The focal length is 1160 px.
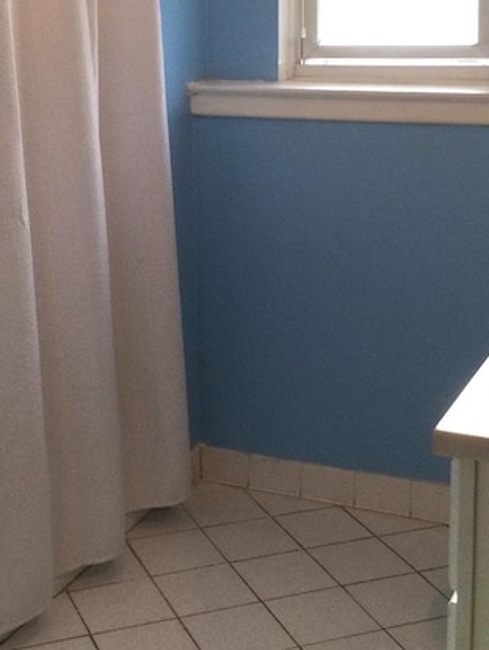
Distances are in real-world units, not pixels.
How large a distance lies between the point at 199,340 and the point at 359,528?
627mm

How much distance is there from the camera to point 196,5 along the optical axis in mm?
2908

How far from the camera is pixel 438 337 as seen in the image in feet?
9.38

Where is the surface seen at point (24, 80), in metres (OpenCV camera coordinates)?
(-0.44, -0.49, 2.27)

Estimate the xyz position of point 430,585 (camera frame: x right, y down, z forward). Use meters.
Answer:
(0.41, 0.57, 2.67)

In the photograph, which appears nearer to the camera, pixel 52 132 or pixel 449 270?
pixel 52 132

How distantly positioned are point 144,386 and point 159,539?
390 millimetres

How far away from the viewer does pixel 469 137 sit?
8.81 ft

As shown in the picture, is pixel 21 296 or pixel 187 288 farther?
pixel 187 288

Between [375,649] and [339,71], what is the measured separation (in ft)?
4.52

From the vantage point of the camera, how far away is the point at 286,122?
2851 millimetres

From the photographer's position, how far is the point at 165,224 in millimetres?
2680

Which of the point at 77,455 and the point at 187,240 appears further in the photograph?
the point at 187,240

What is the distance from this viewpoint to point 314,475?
3075mm

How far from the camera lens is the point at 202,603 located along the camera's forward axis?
8.50ft

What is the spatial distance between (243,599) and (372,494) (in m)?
0.55

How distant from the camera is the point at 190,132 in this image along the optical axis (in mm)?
2962

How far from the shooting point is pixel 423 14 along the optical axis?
2.82 m

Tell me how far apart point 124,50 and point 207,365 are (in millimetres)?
938

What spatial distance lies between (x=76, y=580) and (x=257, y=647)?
48cm

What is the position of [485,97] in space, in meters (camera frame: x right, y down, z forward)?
(0.54, -0.51, 2.62)
